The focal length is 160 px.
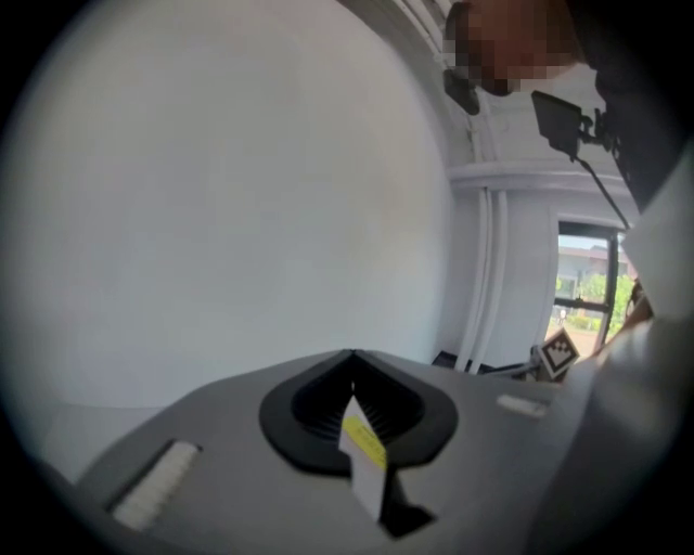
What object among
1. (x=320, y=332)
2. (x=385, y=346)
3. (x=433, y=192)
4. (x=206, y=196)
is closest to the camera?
(x=206, y=196)

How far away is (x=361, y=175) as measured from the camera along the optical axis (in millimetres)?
484

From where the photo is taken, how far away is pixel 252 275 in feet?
0.971

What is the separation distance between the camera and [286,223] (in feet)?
1.105

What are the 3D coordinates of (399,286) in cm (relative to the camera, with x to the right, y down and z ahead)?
(24.2, 5.0, 74.9)

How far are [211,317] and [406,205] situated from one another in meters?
0.809

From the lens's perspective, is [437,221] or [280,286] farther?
[437,221]

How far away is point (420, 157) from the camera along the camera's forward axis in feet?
2.588

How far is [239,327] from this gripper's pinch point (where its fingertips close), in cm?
28.8

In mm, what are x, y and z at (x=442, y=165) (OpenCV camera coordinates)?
(814, -954, 1132)

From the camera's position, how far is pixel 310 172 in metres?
0.358

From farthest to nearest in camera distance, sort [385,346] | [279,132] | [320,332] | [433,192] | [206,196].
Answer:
[433,192]
[385,346]
[320,332]
[279,132]
[206,196]

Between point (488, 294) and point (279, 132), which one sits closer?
point (279, 132)

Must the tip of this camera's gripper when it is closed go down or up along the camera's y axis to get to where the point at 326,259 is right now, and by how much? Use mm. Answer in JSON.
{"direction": "up", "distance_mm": 97}

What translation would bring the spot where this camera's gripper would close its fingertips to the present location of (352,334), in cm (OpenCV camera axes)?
(0.8, 14.7, 43.3)

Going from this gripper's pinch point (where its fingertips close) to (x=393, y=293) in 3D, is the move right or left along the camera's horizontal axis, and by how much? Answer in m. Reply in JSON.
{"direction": "right", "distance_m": 0.192}

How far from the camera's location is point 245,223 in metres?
0.275

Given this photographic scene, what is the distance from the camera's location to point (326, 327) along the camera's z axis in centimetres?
45.3

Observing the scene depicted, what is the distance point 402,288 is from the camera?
77.8cm

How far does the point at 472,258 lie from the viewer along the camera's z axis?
1.511 metres

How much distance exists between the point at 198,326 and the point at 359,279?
1.447 ft

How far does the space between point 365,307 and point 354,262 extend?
0.572ft

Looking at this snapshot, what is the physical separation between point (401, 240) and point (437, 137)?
1.179 m

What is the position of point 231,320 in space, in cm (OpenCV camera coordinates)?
(-22.6, 8.6, 27.2)

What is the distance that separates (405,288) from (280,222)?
66.6 cm

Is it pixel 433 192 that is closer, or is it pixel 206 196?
pixel 206 196

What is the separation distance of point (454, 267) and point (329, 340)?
5.655 feet
